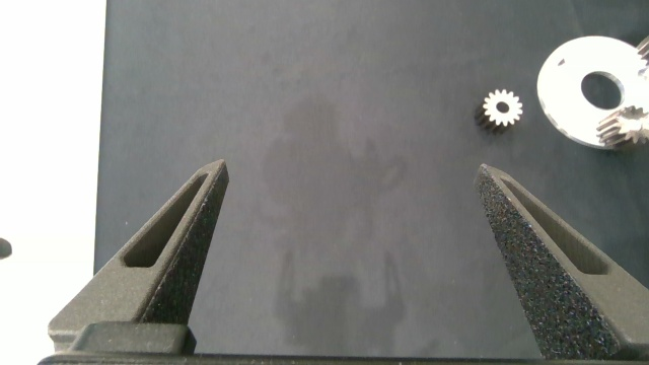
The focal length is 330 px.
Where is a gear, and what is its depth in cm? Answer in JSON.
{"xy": [501, 111], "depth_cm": 36.6}
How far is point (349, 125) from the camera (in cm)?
38.3
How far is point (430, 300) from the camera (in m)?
0.338
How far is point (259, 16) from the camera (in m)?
0.419
